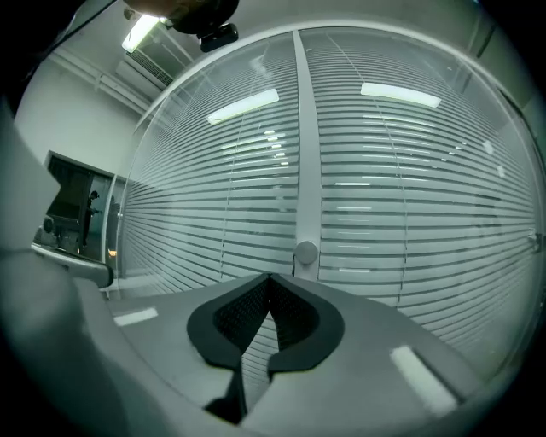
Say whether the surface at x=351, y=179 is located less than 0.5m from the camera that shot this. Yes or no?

Yes.

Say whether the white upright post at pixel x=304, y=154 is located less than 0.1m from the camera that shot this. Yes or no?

No.

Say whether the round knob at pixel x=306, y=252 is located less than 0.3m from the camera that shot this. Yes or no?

Yes.

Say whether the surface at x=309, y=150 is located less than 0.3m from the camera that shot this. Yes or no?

Yes.

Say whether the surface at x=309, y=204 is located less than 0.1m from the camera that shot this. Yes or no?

No.

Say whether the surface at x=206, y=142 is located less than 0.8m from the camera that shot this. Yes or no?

Yes.

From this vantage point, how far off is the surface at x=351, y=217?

0.182m.

